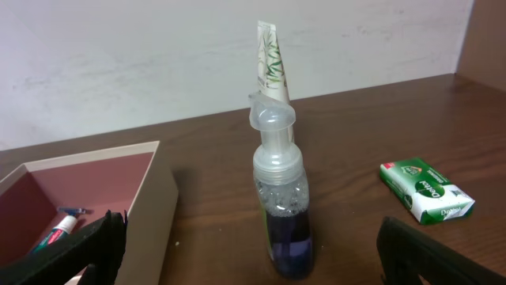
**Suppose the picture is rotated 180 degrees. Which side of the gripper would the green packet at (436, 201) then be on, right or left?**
Left.

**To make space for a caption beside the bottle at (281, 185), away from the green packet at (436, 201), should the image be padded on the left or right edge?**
Left.

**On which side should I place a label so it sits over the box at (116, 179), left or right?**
Left.

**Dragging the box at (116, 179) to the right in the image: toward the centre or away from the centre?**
Toward the centre.

